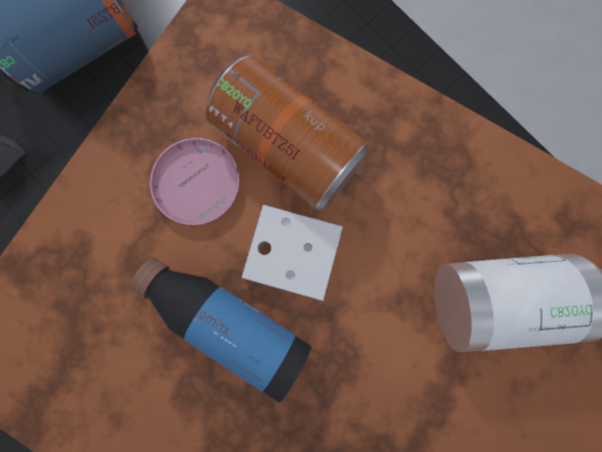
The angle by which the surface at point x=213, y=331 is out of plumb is 85°.
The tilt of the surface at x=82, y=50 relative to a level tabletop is 90°.
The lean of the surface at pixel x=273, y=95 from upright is 77°.
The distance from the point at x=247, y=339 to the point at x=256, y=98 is 17 centimetres.
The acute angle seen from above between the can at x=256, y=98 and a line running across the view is 39°.
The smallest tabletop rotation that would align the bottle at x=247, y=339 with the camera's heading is 58°.
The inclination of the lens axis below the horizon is 82°.
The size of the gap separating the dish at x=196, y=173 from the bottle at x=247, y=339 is 3 centimetres.
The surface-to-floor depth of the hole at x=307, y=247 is 1 centimetre.
